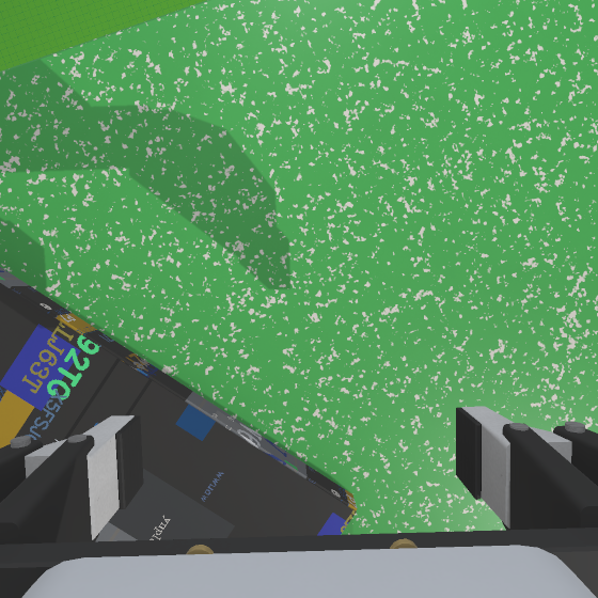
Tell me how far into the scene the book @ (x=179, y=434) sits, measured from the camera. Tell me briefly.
The book @ (x=179, y=434) sits 0.198m from the camera.

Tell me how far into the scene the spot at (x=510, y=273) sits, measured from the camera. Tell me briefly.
The spot at (x=510, y=273) sits 0.214m from the camera.

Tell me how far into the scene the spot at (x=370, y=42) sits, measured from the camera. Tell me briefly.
The spot at (x=370, y=42) sits 0.206m from the camera.

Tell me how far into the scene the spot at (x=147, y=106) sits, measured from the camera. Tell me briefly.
The spot at (x=147, y=106) sits 0.205m from the camera.

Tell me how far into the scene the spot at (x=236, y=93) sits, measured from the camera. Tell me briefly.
The spot at (x=236, y=93) sits 0.206m from the camera.

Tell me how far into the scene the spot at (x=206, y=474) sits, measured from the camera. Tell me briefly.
The spot at (x=206, y=474) sits 0.199m from the camera.

